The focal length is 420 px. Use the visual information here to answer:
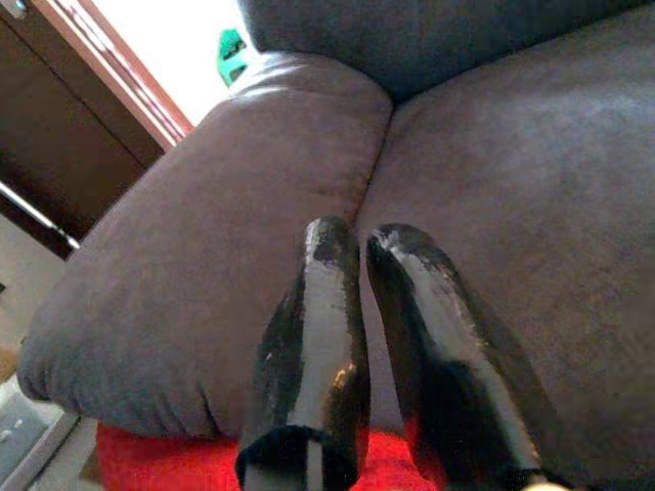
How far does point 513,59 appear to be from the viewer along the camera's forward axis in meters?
0.51

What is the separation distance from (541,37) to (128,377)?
1.846ft

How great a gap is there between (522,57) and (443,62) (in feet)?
0.32

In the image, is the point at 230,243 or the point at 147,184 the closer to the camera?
the point at 230,243

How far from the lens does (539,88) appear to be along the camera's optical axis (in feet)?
1.42

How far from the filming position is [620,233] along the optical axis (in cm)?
26.7

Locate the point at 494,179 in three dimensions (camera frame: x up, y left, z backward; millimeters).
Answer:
(55, -152, -376)

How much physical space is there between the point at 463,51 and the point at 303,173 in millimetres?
286

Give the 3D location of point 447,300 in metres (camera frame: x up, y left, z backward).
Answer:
(-0.009, -0.019, -0.065)

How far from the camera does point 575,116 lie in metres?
0.38

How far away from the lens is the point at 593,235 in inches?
10.89

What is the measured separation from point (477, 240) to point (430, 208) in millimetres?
74

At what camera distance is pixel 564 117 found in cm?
38.1

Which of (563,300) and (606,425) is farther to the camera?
(563,300)

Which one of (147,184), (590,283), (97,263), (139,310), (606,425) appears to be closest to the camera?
(606,425)

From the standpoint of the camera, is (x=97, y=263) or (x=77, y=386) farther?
(x=97, y=263)

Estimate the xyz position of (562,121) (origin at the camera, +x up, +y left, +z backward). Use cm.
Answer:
(11.0, -21.7, -38.0)

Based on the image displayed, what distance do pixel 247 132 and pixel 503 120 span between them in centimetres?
27.8

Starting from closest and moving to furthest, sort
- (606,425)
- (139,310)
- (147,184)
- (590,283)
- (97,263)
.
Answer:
(606,425)
(590,283)
(139,310)
(97,263)
(147,184)

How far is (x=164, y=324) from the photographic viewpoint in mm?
293

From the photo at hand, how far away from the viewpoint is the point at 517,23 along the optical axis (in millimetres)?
497

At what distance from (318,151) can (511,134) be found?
199mm

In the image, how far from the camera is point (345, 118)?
1.708 ft
